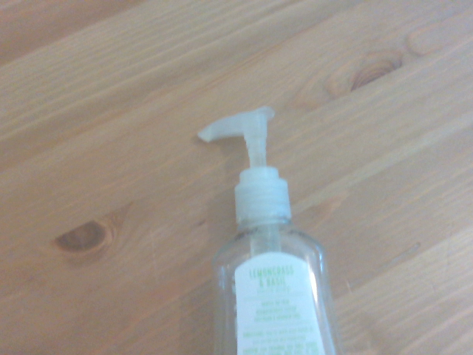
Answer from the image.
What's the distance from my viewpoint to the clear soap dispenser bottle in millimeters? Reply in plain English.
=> Approximately 196 mm.
